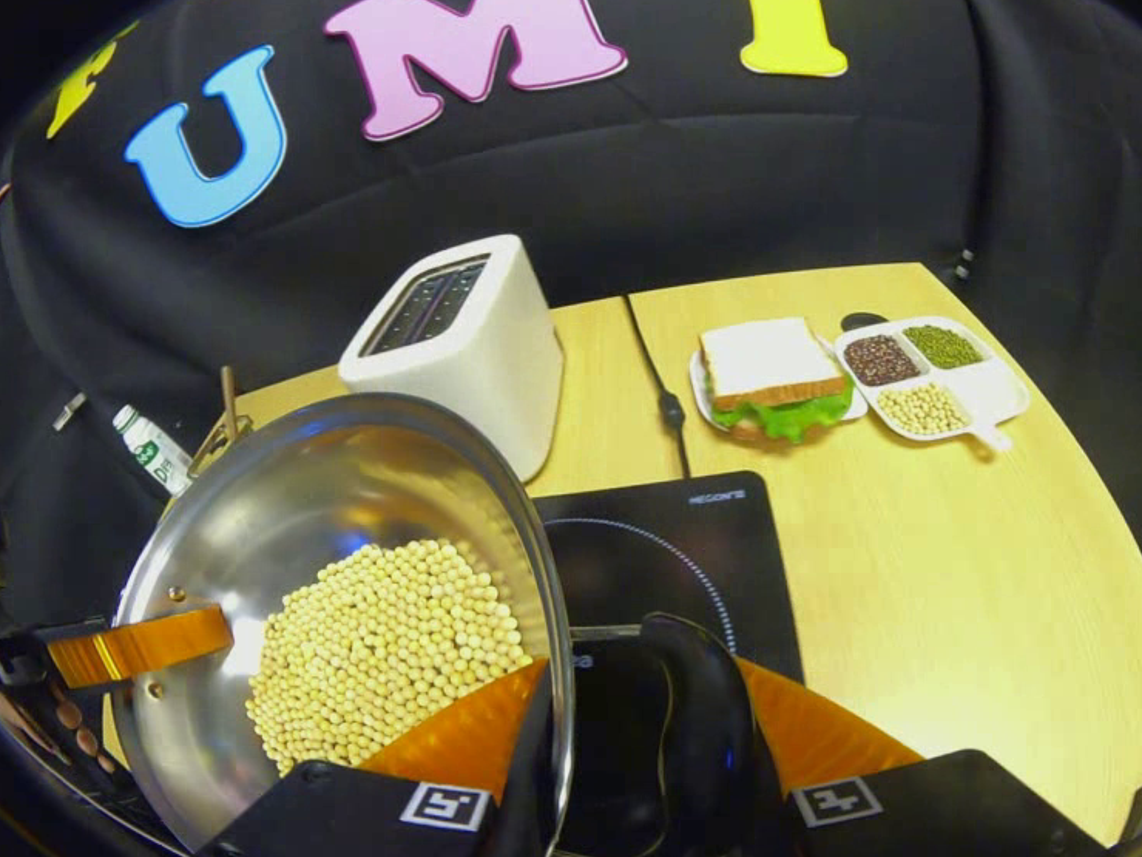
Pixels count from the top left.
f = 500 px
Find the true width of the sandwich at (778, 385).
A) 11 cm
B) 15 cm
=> A
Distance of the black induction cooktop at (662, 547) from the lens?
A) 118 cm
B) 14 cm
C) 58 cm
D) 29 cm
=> D
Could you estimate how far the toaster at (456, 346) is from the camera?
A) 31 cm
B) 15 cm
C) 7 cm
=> A
